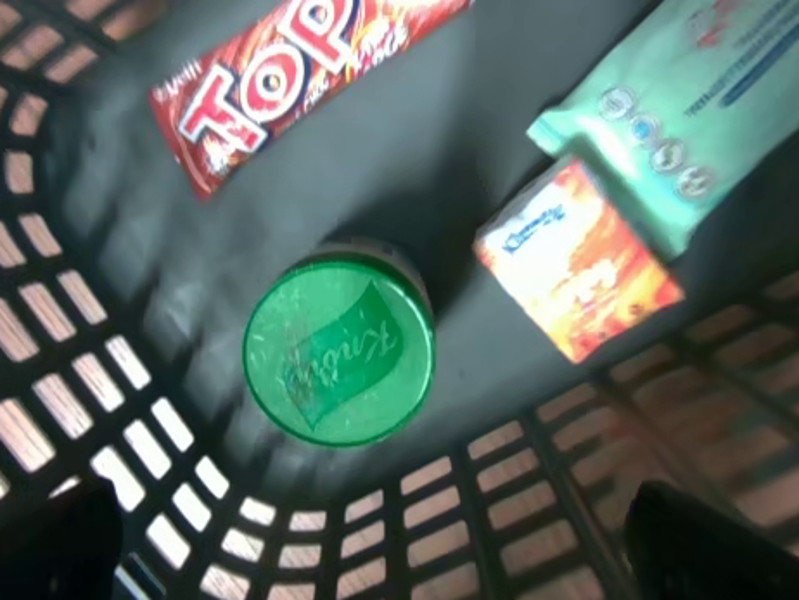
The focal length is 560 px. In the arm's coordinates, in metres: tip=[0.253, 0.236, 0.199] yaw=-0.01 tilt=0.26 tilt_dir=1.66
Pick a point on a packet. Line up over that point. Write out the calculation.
Packet: at (559, 248)
Spot straight below the gripper: (373, 360)
Offset right in the picture ≈ 0.074 m
Offset up in the picture ≈ 0.034 m
Picture right, in the arm's axes = (cos(yaw), sin(yaw)) = (cos(-0.01), sin(-0.01)) = (1.000, -0.010)
Picture up, in the arm's axes = (-sin(yaw), cos(yaw)) = (0.010, 1.000)
Move = offset right × picture right + offset up × picture up = 0.074 × (1.000, -0.010) + 0.034 × (0.010, 1.000) = (0.074, 0.033) m
New position = tip + move = (0.253, 0.236) + (0.074, 0.033) = (0.327, 0.269) m
Length of the move = √(0.074² + 0.033²) = 0.081 m
Already lined up (within 0.02 m)? 0.081 ≥ 0.02, so no
